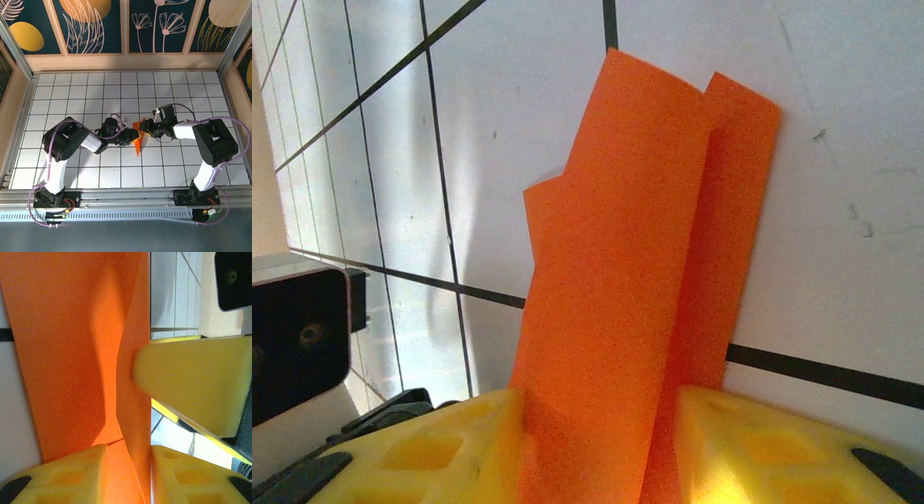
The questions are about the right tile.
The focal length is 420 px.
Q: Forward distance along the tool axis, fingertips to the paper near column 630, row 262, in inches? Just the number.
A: 0.2
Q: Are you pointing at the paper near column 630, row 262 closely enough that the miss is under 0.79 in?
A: no
